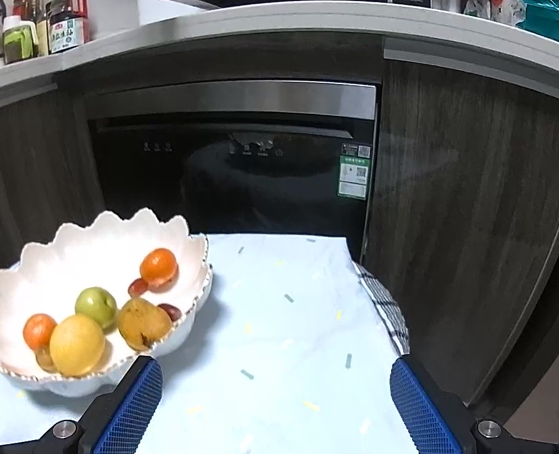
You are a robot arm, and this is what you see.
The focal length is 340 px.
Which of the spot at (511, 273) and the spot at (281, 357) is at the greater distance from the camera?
spot at (511, 273)

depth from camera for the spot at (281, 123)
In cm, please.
51

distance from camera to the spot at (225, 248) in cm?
48

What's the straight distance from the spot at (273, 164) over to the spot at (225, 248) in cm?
16

